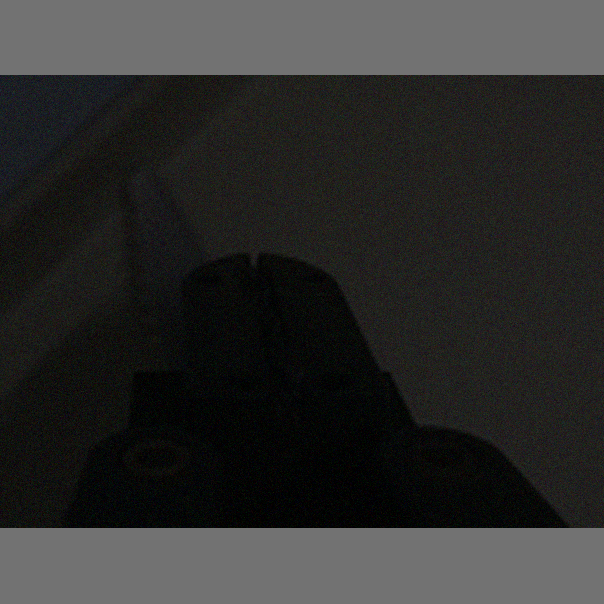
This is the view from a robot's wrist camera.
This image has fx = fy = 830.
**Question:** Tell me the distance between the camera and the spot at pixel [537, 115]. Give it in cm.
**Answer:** 14.8

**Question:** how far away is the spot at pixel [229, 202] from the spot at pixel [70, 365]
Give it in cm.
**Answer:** 3.5

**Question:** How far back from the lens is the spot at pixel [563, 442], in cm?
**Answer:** 13.3

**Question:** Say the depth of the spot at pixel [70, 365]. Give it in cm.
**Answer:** 11.2

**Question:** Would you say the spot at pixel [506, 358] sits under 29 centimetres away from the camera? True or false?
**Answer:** true

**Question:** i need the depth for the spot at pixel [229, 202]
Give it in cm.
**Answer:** 12.6

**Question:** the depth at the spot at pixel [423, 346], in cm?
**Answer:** 13.0

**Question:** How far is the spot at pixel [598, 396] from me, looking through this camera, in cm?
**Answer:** 13.7

